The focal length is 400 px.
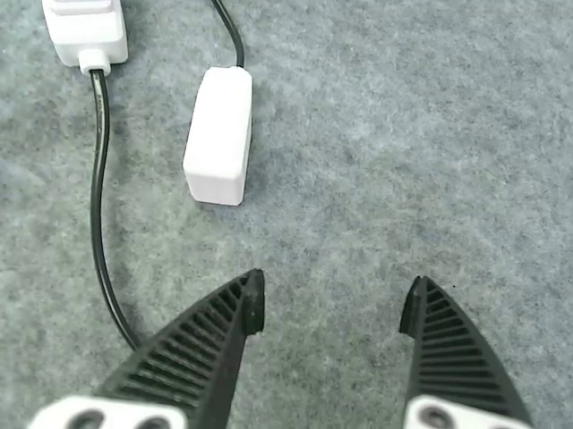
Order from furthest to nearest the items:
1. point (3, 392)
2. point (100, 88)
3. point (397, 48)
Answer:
point (397, 48) > point (100, 88) > point (3, 392)

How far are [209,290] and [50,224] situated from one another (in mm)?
66

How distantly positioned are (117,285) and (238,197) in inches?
2.23

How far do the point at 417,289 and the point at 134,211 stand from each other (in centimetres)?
11.3

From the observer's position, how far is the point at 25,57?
0.179 m

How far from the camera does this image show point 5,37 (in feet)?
0.593

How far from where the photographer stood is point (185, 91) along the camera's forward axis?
189 mm

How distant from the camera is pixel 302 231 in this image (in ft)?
0.577

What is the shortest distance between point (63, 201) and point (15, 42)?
0.272ft

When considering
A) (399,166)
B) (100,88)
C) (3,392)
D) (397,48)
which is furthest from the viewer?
(397,48)

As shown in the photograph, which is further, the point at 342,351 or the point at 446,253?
the point at 446,253

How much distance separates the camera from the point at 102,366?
0.468 ft

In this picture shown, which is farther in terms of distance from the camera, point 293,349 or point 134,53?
point 134,53

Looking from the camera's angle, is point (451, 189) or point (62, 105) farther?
point (451, 189)

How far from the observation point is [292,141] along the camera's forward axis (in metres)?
0.192

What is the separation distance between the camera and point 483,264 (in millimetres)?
189

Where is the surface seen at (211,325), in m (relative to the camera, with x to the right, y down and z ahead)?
(-0.021, 0.028, 0.103)

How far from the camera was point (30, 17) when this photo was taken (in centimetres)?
18.7

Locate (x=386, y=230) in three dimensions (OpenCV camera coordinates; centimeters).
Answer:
(4.2, 0.7, 18.5)

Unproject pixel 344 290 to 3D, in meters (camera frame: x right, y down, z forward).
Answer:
(0.021, 0.032, 0.170)

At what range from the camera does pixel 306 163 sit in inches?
7.43

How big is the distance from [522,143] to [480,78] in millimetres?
45

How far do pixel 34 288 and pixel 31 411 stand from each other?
1.64 inches
